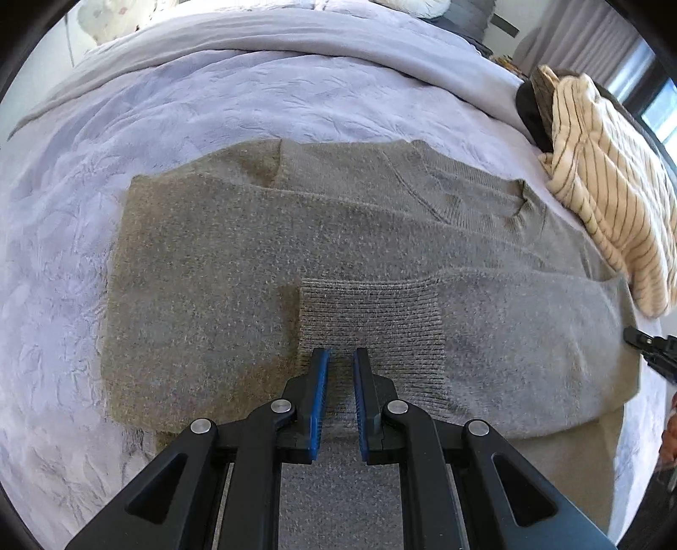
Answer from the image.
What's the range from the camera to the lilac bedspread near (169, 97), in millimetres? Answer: approximately 179 millimetres
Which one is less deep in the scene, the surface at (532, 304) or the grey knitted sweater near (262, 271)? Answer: the grey knitted sweater near (262, 271)
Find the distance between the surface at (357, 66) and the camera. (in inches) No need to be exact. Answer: approximately 10 inches
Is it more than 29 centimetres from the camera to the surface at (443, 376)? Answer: no
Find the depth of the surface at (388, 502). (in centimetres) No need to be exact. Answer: approximately 9 centimetres
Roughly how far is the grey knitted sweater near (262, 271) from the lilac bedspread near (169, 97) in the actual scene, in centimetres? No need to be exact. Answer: approximately 25 centimetres
